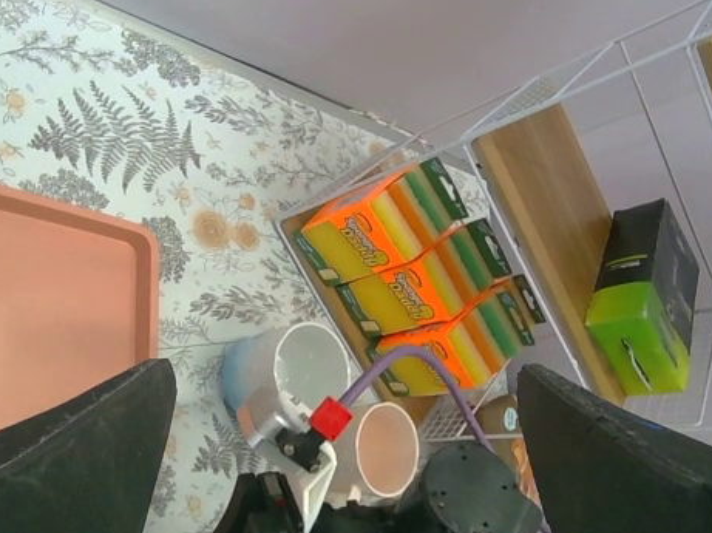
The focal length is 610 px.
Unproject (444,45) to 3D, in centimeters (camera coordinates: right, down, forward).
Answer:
(10.0, -24.9, 70.0)

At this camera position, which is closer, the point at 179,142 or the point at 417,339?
the point at 179,142

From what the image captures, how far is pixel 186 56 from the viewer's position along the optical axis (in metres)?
0.615

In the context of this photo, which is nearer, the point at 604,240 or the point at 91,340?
the point at 91,340

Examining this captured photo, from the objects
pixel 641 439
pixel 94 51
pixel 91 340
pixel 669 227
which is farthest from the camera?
pixel 669 227

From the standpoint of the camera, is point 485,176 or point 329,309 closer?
point 485,176

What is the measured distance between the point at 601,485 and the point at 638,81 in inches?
33.39

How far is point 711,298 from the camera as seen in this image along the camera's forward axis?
73.9 centimetres

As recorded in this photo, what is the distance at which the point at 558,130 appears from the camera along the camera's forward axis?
0.597 metres

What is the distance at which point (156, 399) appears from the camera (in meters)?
0.134

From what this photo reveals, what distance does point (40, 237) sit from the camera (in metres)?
0.454

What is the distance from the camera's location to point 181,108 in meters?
0.594

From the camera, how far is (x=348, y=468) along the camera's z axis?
541 mm

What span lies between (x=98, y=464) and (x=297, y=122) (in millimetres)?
635

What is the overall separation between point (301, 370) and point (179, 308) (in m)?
0.127

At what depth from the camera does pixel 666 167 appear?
0.805 m

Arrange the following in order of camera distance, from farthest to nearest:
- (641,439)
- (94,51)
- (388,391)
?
(388,391)
(94,51)
(641,439)

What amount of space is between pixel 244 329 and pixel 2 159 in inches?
9.84

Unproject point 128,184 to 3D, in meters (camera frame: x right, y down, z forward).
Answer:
(-0.201, -0.072, 0.537)

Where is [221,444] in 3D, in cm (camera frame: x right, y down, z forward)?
(-12.2, 16.2, 54.0)

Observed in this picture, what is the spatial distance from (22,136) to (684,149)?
769mm

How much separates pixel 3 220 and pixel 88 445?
15.92 inches

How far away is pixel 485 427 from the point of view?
68.7 cm
